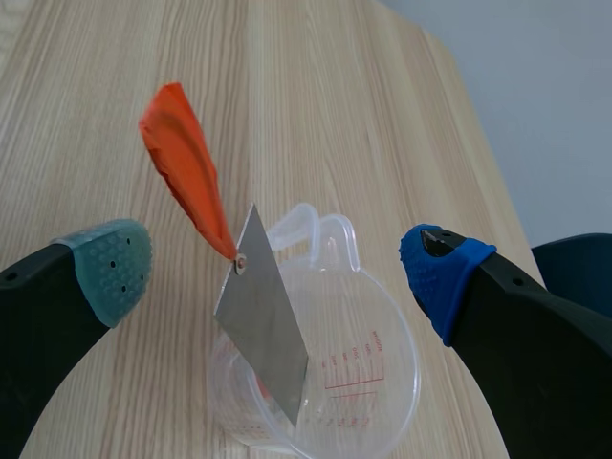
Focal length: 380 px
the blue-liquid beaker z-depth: not in frame
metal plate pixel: (263, 335)
